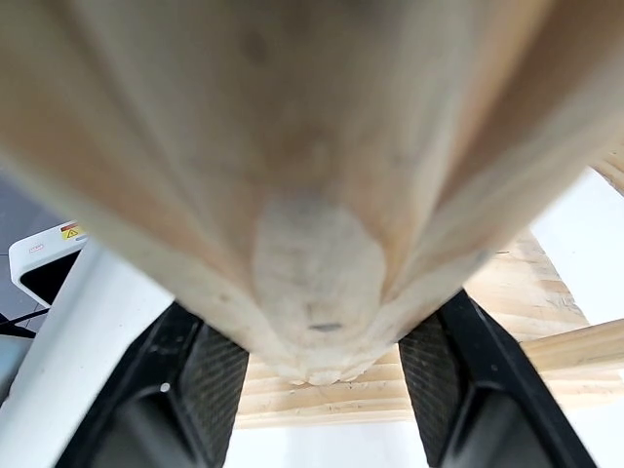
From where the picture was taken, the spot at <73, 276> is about 22.9cm away.
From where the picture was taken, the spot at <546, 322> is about 21.0cm away.
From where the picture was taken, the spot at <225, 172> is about 4.8cm away.
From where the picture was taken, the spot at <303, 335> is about 6.6cm away.
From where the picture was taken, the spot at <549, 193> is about 5.6cm away.
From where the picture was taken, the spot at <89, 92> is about 3.9cm away.
